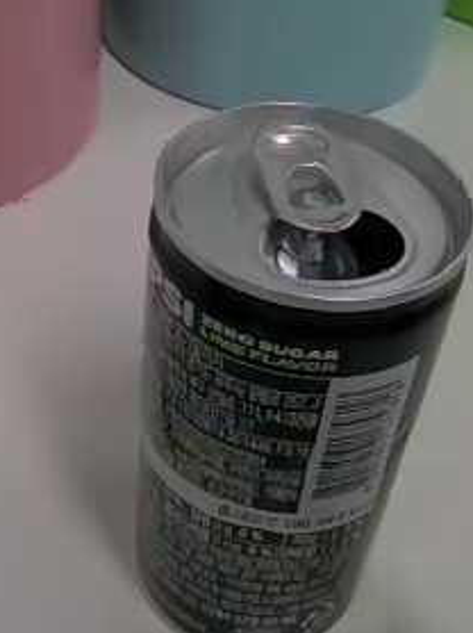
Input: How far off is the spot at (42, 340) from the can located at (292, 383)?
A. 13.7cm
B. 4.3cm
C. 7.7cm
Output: A
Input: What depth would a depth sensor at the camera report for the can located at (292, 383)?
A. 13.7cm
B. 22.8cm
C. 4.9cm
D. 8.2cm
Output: A
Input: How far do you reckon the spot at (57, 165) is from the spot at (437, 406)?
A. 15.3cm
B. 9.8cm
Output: A
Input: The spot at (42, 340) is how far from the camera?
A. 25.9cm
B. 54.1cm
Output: A
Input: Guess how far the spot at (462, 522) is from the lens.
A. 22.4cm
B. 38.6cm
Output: A
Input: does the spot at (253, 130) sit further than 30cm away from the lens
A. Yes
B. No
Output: B
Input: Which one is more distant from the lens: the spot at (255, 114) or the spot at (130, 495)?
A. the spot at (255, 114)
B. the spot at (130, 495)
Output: B
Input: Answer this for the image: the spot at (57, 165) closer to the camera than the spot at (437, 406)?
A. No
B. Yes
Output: A
